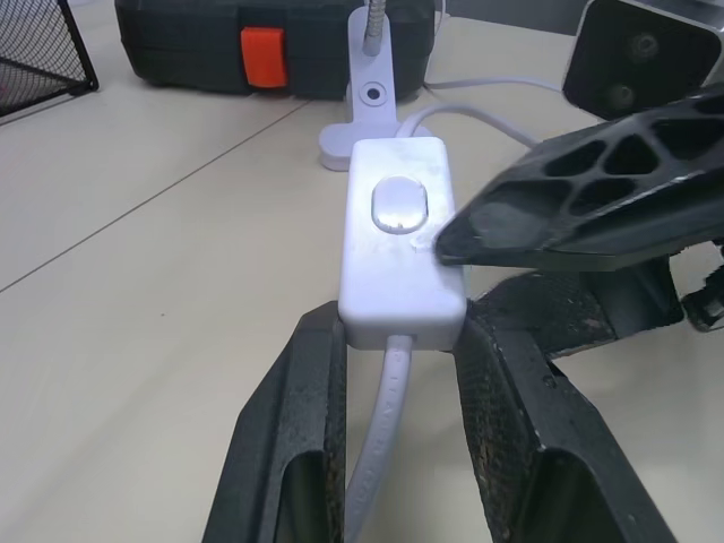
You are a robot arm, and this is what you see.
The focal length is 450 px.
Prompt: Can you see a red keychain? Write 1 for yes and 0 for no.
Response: 0

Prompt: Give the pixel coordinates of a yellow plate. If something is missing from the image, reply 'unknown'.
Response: unknown

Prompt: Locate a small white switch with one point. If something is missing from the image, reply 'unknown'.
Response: 403,243

